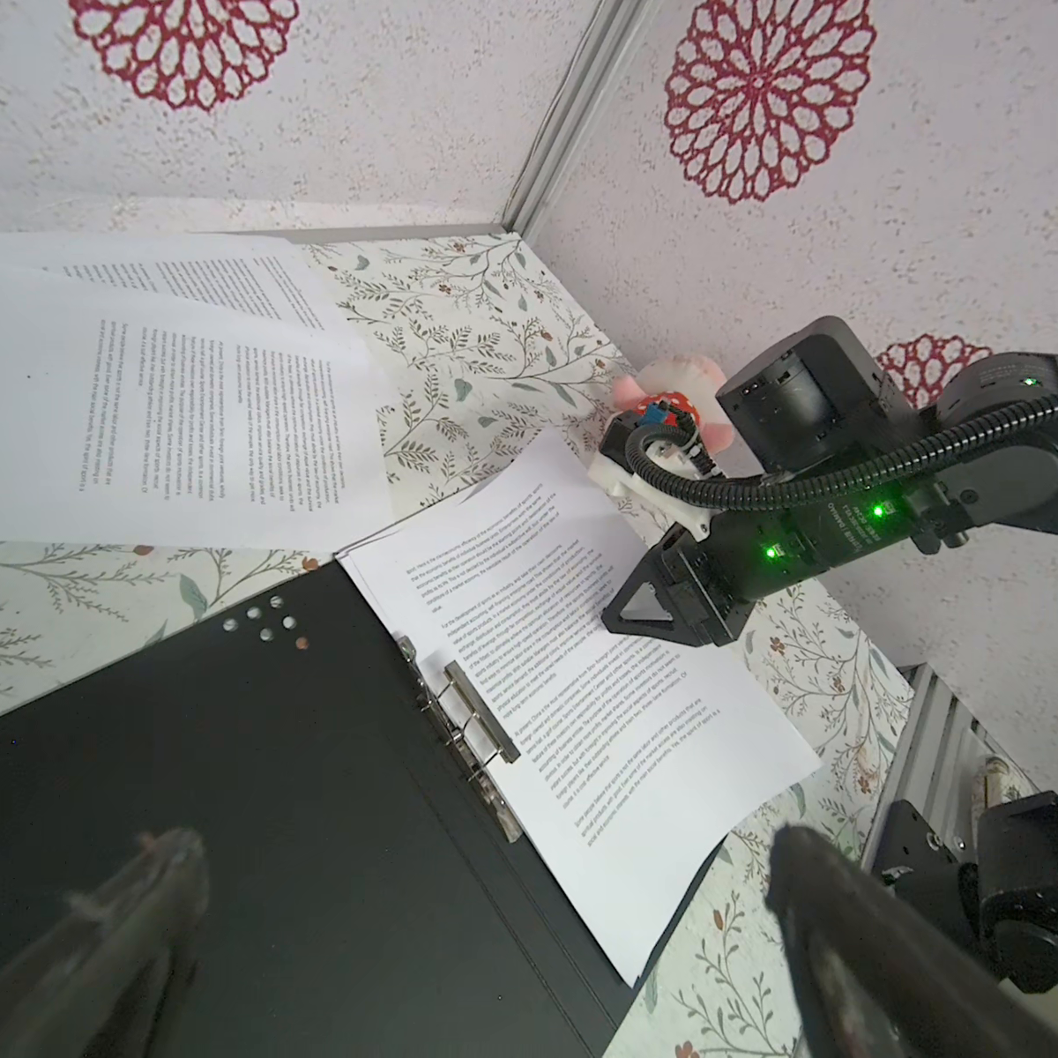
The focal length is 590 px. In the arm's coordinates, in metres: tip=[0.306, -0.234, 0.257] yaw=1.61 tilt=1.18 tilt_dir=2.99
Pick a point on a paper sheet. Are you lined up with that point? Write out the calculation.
Paper sheet: at (657, 743)
Spot straight below the gripper: (263, 975)
Offset right in the image ≈ 0.251 m
Offset up in the image ≈ 0.135 m
Image right, in the arm's axes = (cos(yaw), sin(yaw)) = (cos(1.61), sin(1.61)) = (-0.039, 0.999)
Image up, in the arm's axes = (-sin(yaw), cos(yaw)) = (-0.999, -0.039)
Move = offset right × image right + offset up × image up = 0.251 × (-0.039, 0.999) + 0.135 × (-0.999, -0.039) = (-0.145, 0.245) m
Target = tip + move = (0.306, -0.234) + (-0.145, 0.245) = (0.161, 0.011) m
Distance to move = √((-0.145)² + 0.245²) = 0.285 m
Lined up (within 0.02 m)? 0.285 ≥ 0.02, so no
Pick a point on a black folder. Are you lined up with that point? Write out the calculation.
Black folder: at (392, 935)
Spot straight below the gripper: (263, 975)
Offset right in the image ≈ 0.060 m
Offset up in the image ≈ 0.017 m
Image right, in the arm's axes = (cos(yaw), sin(yaw)) = (cos(1.61), sin(1.61)) = (-0.039, 0.999)
Image up, in the arm's axes = (-sin(yaw), cos(yaw)) = (-0.999, -0.039)
Move = offset right × image right + offset up × image up = 0.060 × (-0.039, 0.999) + 0.017 × (-0.999, -0.039) = (-0.019, 0.059) m
Target = tip + move = (0.306, -0.234) + (-0.019, 0.059) = (0.287, -0.175) m
Distance to move = √((-0.019)² + 0.059²) = 0.062 m
Lined up (within 0.02 m)? 0.062 ≥ 0.02, so no
